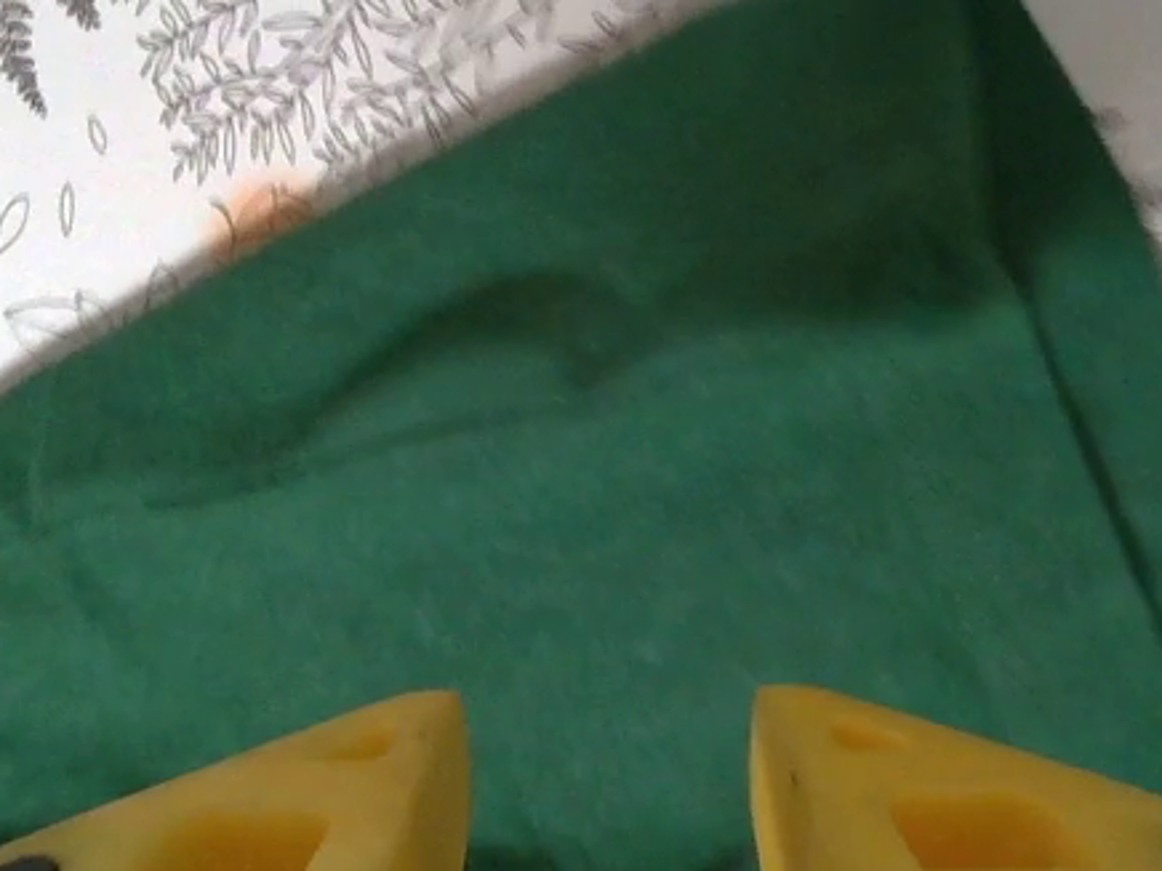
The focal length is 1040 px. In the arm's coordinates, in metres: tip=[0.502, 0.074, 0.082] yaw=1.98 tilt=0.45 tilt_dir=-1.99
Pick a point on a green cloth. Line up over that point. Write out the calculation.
Green cloth: pixel (763, 366)
Spot straight below the gripper: (739, 531)
Gap right in the picture ≈ 0.004 m
Gap up in the picture ≈ 0.026 m
Picture right, in the arm's axes = (cos(yaw), sin(yaw)) = (cos(1.98), sin(1.98)) = (-0.398, 0.917)
Picture up, in the arm's axes = (-sin(yaw), cos(yaw)) = (-0.917, -0.398)
Move = gap right * picture right + gap up * picture up = 0.004 * (-0.398, 0.917) + 0.026 * (-0.917, -0.398) = (-0.025, -0.007) m
Target = tip + move = (0.502, 0.074) + (-0.025, -0.007) = (0.477, 0.067) m
Distance to move = sqrt((-0.025)^2 + (-0.007)^2) = 0.026 m
Lined up before moving (within 0.02 m)? 0.026 >= 0.02, so no
